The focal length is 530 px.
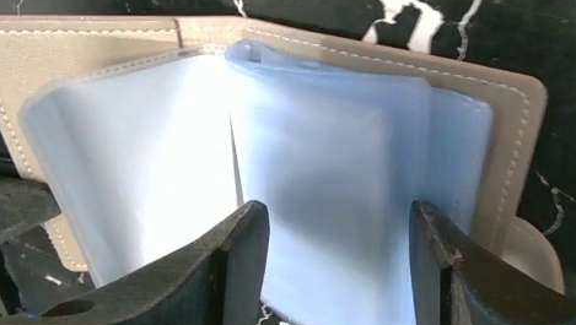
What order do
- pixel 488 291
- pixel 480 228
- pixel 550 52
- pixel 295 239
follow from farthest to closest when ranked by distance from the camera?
1. pixel 295 239
2. pixel 480 228
3. pixel 550 52
4. pixel 488 291

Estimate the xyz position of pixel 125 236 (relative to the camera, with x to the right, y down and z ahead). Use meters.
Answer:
(-0.051, 0.023, 0.179)

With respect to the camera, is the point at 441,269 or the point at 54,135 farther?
the point at 54,135

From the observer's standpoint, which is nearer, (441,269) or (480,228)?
(441,269)

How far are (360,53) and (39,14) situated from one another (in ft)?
0.396

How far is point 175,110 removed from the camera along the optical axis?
0.165m

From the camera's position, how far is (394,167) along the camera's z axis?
14.3 centimetres

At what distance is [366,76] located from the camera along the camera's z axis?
137mm

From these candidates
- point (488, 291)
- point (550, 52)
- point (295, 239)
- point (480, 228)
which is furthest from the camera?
point (295, 239)

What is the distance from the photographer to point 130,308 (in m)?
0.078

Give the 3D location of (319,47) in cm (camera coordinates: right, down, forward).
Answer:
(0.9, -3.1, 14.4)

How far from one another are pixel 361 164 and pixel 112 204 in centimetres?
7.8

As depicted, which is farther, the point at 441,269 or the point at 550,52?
the point at 550,52

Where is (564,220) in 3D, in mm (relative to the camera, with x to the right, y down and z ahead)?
(74, 16, 134)

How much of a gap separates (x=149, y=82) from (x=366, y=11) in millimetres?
66

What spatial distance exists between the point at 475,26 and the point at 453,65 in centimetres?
1.1

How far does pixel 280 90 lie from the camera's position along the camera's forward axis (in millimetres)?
149

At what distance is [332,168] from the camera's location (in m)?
0.151

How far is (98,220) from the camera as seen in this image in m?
0.169

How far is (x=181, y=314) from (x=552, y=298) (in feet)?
0.178

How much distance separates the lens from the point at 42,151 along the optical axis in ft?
0.492

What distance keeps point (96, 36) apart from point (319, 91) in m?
0.064

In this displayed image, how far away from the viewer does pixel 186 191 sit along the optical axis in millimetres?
180
